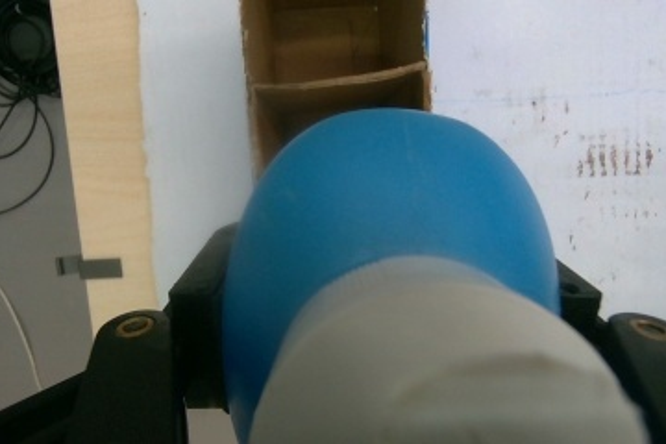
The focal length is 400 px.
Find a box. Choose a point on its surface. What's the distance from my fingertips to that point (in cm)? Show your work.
Where the fingertips would meet: pixel (359, 249), depth ≈ 11.4 cm
Box: pixel (335, 50), depth ≈ 37.0 cm
Ahead = object depth - fingertip depth = 37.0 - 11.4 = 25.6 cm
Right of the fingertips ≈ 0.0 cm
Down from the fingertips ≈ -16.6 cm
Total distance = sqrt(ahead^2 + right^2 + down^2) = sqrt(25.6^2 + 0.0^2 + (-16.6)^2) = 30.5 cm
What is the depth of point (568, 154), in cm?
38.7
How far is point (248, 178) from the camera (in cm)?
39.7
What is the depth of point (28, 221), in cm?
108.4
